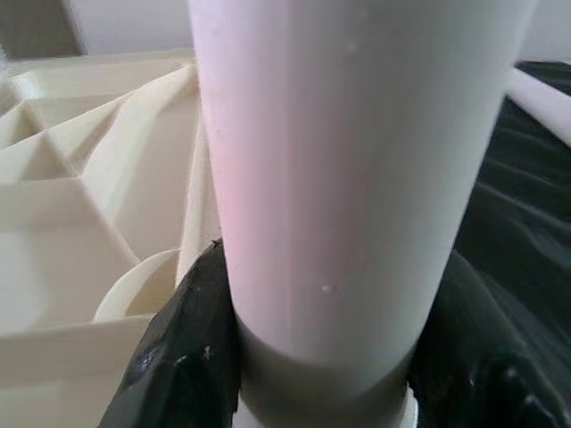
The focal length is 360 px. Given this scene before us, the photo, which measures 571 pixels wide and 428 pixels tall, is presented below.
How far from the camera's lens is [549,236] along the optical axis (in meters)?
0.24

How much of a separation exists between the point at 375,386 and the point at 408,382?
0.035ft

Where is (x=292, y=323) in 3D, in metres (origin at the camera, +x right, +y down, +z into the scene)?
(0.001, 0.017, 0.055)

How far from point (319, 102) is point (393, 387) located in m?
0.05

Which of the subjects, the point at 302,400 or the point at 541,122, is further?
the point at 541,122

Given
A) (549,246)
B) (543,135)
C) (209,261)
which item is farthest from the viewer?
(543,135)

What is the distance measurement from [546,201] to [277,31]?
310mm

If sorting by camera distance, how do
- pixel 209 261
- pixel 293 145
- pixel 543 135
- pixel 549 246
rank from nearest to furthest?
pixel 293 145 → pixel 209 261 → pixel 549 246 → pixel 543 135

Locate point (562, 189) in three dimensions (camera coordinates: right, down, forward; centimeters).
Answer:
(22.6, -1.8, 29.1)

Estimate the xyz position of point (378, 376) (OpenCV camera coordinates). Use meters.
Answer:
(0.016, 0.028, 0.060)

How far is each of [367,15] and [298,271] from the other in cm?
3.4

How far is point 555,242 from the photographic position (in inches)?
9.40

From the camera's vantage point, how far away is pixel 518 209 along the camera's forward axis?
10.65 inches

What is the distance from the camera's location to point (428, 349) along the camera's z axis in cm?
6.1

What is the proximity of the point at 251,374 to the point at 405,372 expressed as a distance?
0.093 ft

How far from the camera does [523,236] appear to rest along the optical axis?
0.803 ft

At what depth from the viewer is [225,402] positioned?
59 mm

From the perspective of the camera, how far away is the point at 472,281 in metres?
0.06

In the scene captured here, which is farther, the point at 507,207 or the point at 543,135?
the point at 543,135

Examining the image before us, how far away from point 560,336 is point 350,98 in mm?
210

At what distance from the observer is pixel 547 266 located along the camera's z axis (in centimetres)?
22.3

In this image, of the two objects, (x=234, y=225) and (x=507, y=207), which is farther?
(x=507, y=207)

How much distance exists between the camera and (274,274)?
0.05 m
